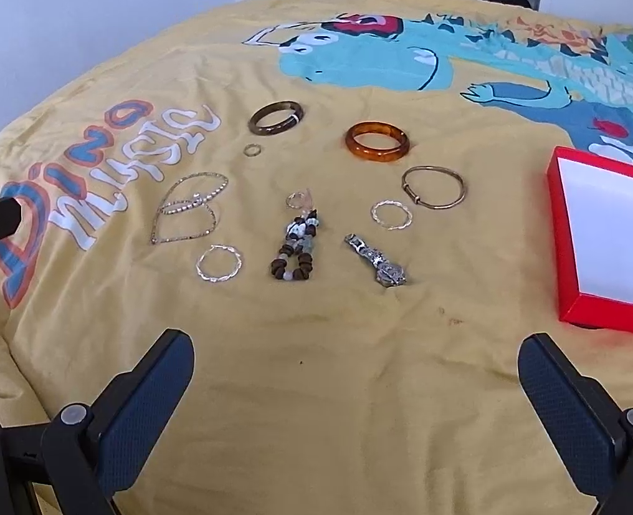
The surface at (278, 477) vs the surface at (536, 115): is the first one nearer the camera? True or false?
true
Estimate depth: the surface at (223, 347). [centimetres]
26.6 centimeters
Of the surface at (175, 469) and the surface at (242, 309), which lies nearer to the camera?
the surface at (175, 469)
For the surface at (577, 68) and the surface at (615, 366), whose distance to the camera is larger?
the surface at (577, 68)
